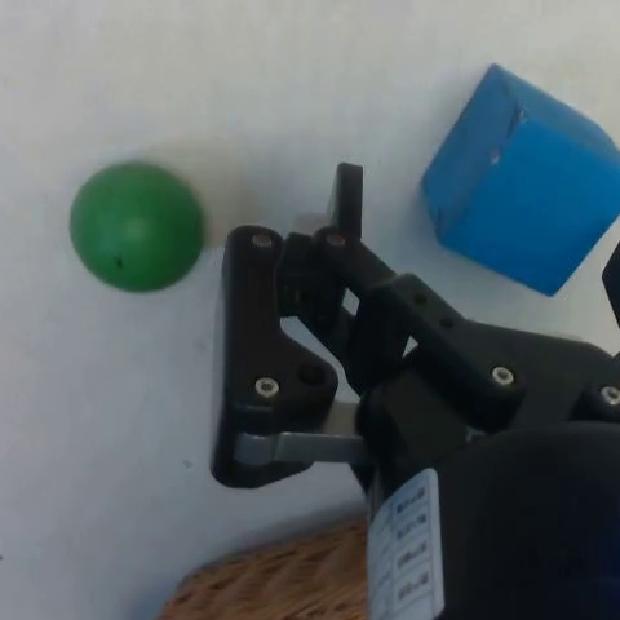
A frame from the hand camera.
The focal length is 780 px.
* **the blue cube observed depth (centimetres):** 24.0
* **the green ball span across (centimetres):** 4.2
